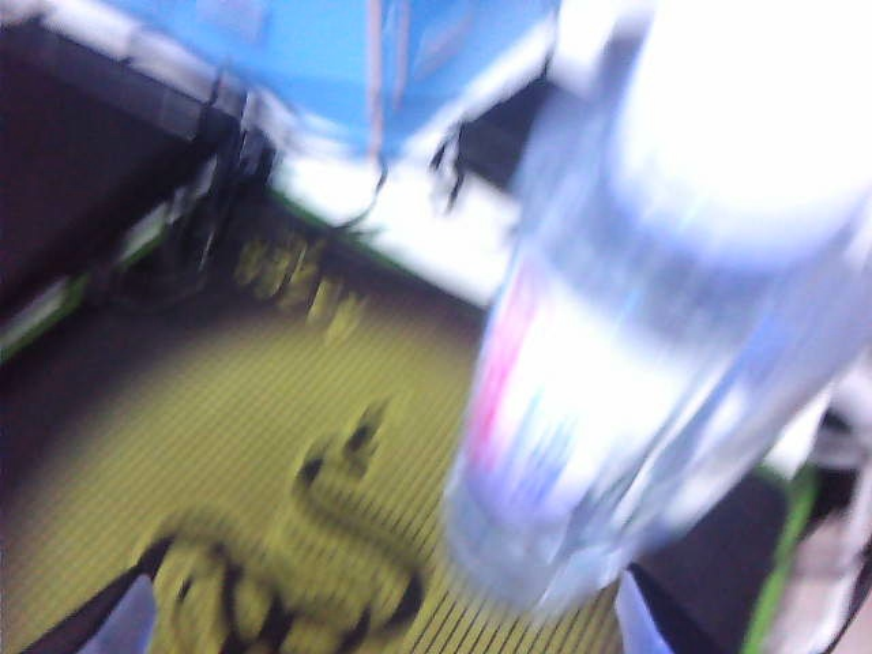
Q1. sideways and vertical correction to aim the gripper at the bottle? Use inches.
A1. 1.6 to the right, 1.7 up

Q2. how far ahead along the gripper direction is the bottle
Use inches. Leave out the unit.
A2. 0.4

